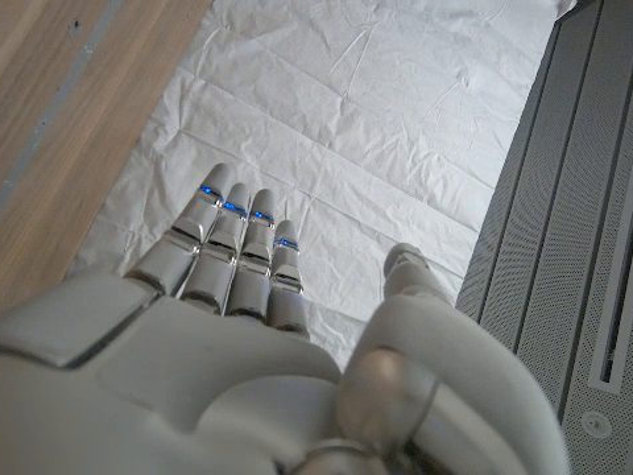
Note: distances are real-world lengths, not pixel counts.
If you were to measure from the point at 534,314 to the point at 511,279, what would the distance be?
189mm

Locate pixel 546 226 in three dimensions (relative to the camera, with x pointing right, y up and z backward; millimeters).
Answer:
(1038, 44, -1428)

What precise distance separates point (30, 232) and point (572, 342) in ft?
5.202

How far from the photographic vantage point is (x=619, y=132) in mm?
1354

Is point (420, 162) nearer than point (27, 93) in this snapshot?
No

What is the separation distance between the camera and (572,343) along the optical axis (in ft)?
3.828

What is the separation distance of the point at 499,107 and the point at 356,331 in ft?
2.284

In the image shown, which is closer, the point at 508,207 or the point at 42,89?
the point at 42,89

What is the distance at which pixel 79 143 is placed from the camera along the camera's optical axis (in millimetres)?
339

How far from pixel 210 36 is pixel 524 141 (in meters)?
1.761

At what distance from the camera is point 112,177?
18.84 inches

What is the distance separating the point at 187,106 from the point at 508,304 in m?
1.504

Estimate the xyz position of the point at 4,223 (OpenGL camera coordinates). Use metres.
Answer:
(-0.313, 0.013, -0.267)

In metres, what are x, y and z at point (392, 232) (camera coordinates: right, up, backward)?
(0.180, 0.009, -0.727)

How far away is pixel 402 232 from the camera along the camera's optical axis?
73.8 cm

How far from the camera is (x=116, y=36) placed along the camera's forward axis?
1.049 feet

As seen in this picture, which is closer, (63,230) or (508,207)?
(63,230)

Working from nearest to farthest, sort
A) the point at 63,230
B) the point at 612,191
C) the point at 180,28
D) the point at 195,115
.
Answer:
the point at 63,230
the point at 180,28
the point at 195,115
the point at 612,191

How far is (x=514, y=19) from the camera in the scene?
2.938ft

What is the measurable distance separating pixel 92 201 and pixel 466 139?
0.860 meters

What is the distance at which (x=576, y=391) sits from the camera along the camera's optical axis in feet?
3.611

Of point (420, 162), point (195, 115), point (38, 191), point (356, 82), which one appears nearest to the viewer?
point (38, 191)

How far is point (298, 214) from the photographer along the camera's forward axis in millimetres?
631
